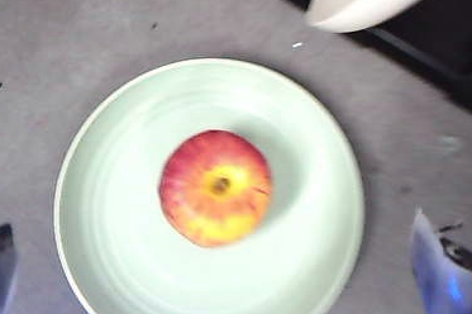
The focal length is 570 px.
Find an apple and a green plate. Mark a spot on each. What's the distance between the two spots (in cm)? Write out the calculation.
Apple: at (217, 177), depth ≈ 33.1 cm
Green plate: at (186, 304), depth ≈ 37.6 cm
Gap in the image plane ≈ 8.9 cm
Depth gap = 37.6 - 33.1 = 4.5 cm
Total distance = √(gap in the image plane² + depth gap²) = √(8.9² + 4.5²) = 10.0 cm
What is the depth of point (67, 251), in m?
0.370
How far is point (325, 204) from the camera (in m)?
0.382
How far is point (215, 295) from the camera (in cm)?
37.6
